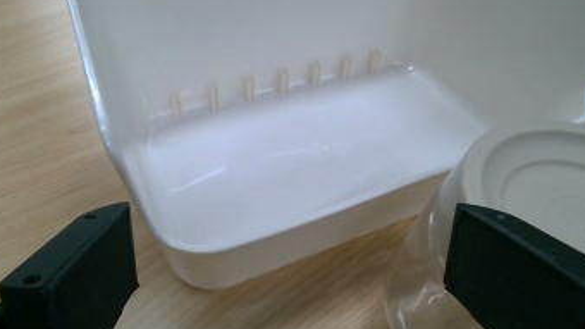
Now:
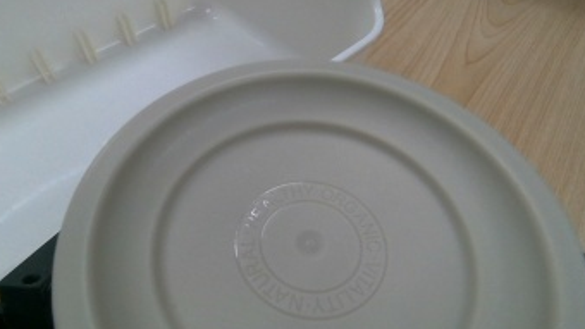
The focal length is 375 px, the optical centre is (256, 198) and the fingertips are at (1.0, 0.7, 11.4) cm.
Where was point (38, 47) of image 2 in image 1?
[287, 66]
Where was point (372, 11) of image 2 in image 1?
[582, 101]
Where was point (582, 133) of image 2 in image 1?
out of view
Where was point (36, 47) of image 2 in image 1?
[286, 66]
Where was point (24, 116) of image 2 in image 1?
[262, 113]
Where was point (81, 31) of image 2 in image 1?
[317, 62]
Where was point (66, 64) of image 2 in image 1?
[299, 83]
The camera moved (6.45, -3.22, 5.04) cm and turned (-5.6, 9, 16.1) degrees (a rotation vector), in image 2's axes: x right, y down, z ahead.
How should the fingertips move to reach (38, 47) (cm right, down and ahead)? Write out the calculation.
In image 1: (287, 66)
Lens distortion: small
Without the rotation = (287, 66) rotated by (5.6, -9, -16.1) degrees = (184, 27)
Shift in x = 184 - 38 = 146 px
Pixels from centre = 184 - 256 = -72 px
Depth = (focal length * move right - pixels from centre * move ahead) / shift = (375 * 6.45 - (-72) * 5.04) / 146 = (2418.75 - (-362.88)) / 146 = 2781.63 / 146 = 19.1 cm
Right of the camera ≈ -11.3 cm
Down from the camera ≈ -7.7 cm
From the fingertips = (right, down, depth) - fingertips = (-11.3, -7.7, 19.1) - (1.0, 0.7, 11.4) = (-12.3, -8.4, 7.7) cm
Between the fingers? no
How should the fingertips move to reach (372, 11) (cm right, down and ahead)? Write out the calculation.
In image 1: (582, 101)
Lens distortion: small
Without the rotation = (582, 101) rotated by (5.6, -9, -16.1) degrees = (461, 0)
Shift in x = 461 - 372 = 89 px
Pixels from centre = 461 - 256 = 205 px
Depth = (focal length * move right - pixels from centre * move ahead) / shift = (375 * 6.45 - 205 * 5.04) / 89 = (2418.75 - 1033.2) / 89 = 1385.55 / 89 = 15.6 cm
Right of the camera = (x - centre x) * depth / focal length = (372 - 256) * 15.6 / 375 = 4.8 cm
Down from the camera = (y - centre y) * depth / focal length = (11 - 198) * 15.6 / 375 = -7.8 cm
From the fingertips = (right, down, depth) - fingertips = (4.8, -7.8, 15.6) - (1.0, 0.7, 11.4) = (3.8, -8.5, 4.2) cm
Between the fingers? no
